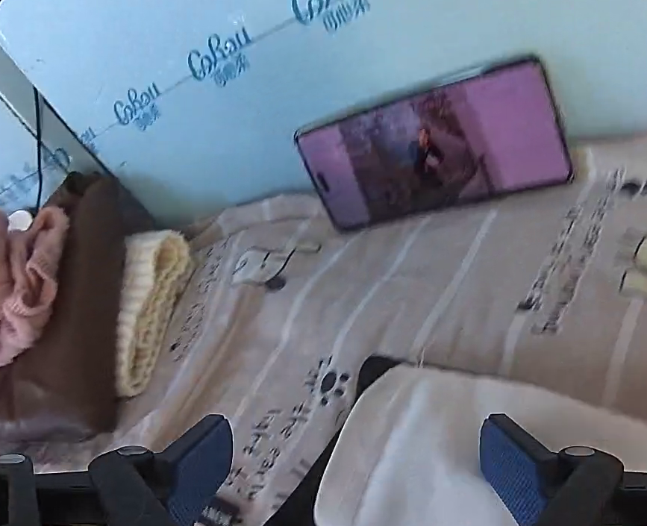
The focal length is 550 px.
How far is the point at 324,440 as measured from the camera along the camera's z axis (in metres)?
0.24

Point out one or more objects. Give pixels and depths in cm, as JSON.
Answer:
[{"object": "white garment", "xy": [445, 468], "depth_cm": 16.4}]

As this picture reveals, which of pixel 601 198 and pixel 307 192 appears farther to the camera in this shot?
pixel 307 192

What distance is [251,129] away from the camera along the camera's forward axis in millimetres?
358

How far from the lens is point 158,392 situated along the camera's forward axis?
0.35 metres

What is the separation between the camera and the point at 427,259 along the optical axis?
0.957ft

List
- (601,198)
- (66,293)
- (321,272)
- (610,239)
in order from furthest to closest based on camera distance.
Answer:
(66,293) → (321,272) → (601,198) → (610,239)

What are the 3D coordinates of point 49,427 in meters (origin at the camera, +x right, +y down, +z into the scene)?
(-0.190, 0.111, 0.339)

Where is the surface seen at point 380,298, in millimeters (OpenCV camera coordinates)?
(29, 18, 286)

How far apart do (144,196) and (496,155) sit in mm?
288

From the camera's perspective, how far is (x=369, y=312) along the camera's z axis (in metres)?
0.28

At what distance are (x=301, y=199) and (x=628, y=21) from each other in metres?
0.24

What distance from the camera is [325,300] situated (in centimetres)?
30.9

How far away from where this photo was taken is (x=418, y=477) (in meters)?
0.17

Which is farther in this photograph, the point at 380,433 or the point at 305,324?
the point at 305,324

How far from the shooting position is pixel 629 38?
0.23 meters

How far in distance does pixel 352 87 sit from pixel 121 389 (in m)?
0.24

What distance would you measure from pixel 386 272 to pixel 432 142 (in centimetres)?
7.8
